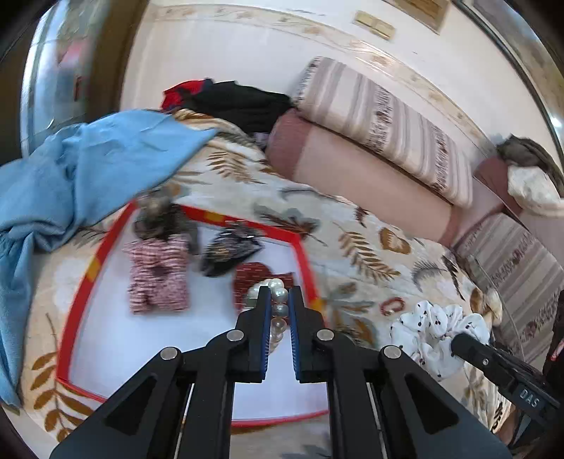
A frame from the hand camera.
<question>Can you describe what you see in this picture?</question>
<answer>A white tray with a red rim holds several scrunchies on a leaf-patterned cover, with a striped cushion, a blue cloth and other fabric items around it and my black gripper in front.</answer>
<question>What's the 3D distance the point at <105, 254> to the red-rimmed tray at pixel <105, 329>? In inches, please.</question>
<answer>The point at <105, 254> and the red-rimmed tray at pixel <105, 329> are 3.6 in apart.</answer>
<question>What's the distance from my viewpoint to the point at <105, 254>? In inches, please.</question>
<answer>The camera sees the point at <105, 254> at a depth of 7.5 in.</answer>
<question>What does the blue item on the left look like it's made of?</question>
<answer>It looks like it's made of soft fabric.</answer>
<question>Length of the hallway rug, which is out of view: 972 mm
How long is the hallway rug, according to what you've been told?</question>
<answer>972 mm</answer>
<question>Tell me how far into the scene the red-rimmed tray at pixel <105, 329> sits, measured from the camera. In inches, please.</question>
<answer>Measured from the camera, the red-rimmed tray at pixel <105, 329> is 5.6 in away.</answer>
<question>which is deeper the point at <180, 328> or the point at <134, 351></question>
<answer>As for the point at <180, 328> and the point at <134, 351>, the farther away is the point at <180, 328>.</answer>
